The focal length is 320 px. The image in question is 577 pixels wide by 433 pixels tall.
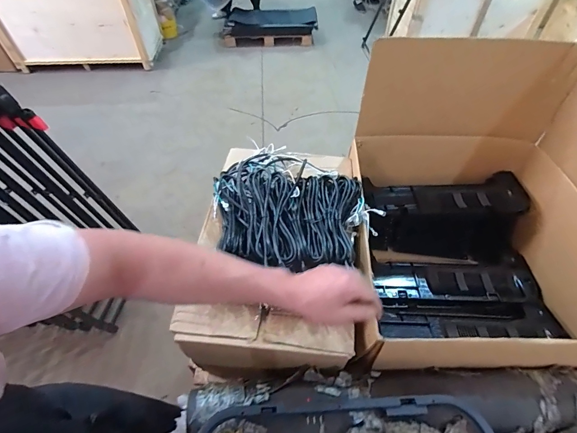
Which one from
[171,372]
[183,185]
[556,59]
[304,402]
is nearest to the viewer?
[304,402]

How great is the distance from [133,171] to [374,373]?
227.2 centimetres

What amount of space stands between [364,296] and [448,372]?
303 mm

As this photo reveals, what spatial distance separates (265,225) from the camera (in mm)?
692

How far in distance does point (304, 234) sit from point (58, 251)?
0.454 m

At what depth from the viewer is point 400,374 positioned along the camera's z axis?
61.9 cm

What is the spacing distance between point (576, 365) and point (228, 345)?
26.04 inches

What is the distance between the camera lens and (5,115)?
115.2 centimetres

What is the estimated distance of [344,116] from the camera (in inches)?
96.56

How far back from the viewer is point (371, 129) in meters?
0.904

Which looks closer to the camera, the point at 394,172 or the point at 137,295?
the point at 137,295

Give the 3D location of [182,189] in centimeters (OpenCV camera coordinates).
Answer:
(-68.0, -17.3, 204.5)

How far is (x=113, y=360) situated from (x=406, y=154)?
152.9 cm

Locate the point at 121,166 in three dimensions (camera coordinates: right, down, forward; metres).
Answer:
(-1.227, -0.370, 2.342)

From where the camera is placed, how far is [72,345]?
1473 millimetres

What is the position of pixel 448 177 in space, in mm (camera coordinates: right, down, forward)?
(513, -125, 1022)

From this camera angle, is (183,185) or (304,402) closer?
(304,402)

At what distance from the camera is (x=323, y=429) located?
551 mm

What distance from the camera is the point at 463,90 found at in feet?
2.702

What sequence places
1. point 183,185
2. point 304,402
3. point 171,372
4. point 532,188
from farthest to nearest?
1. point 183,185
2. point 171,372
3. point 532,188
4. point 304,402

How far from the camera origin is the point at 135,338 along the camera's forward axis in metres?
1.514

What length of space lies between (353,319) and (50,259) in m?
0.394

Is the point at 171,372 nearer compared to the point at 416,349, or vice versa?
the point at 416,349
